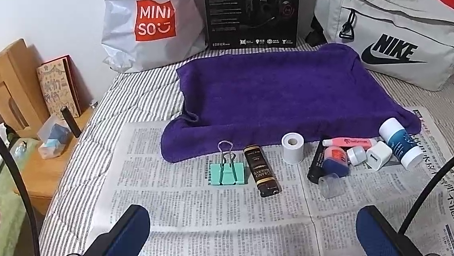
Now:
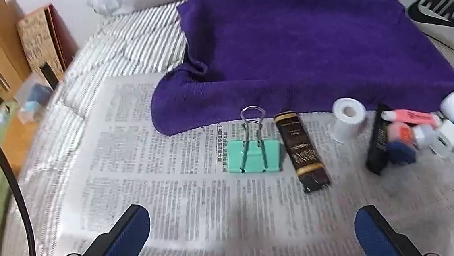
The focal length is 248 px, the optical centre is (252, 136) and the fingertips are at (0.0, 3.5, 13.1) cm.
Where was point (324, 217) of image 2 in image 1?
[274, 211]
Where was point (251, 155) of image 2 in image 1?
[226, 173]
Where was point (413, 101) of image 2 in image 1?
[354, 130]
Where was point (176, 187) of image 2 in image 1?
[177, 195]
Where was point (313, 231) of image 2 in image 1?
[265, 220]
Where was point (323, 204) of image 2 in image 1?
[273, 204]
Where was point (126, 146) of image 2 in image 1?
[143, 170]
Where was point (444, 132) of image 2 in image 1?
[374, 150]
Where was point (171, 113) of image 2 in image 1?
[174, 148]
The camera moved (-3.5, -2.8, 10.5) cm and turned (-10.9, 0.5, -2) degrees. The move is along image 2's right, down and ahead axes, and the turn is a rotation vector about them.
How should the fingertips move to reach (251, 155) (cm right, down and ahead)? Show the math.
Match in image 1: (226, 173)
Lens distortion: small
With the camera's turn undone = (226, 173) rotated by (10.9, -0.5, 2) degrees = (224, 125)
Disparity in y = 125 - 155 = -30 px
Pixels from centre = 125 - 136 = -11 px
Depth = (focal length · move down - pixels from centre · move ahead) / disparity = (248 · (-2.8) - (-11) · 10.5) / (-30) = (-694.4 - (-115.5)) / (-30) = -578.9 / (-30) = 19.3 cm
Right of the camera = (x - centre x) · depth / focal length = (251 - 252) · 19.3 / 248 = -0.1 cm
Down from the camera = (y - centre y) · depth / focal length = (155 - 136) · 19.3 / 248 = 1.5 cm
From the fingertips = (right, down, depth) - fingertips = (-0.1, 1.5, 19.3) - (0.0, 3.5, 13.1) = (-0.1, -2.0, 6.2) cm
Is that point where the fingertips would close? no
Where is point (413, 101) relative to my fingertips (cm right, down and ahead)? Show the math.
Match in image 1: (354, 130)
Lens distortion: too large to triangulate
Depth by eye ≈ 23.0 cm
Right of the camera ≈ 17.7 cm
Down from the camera ≈ -3.8 cm
From the fingertips = (right, down, depth) - fingertips = (17.7, -3.8, 23.0) - (0.0, 3.5, 13.1) = (17.7, -7.3, 9.9) cm
Is that point where the fingertips would close? no
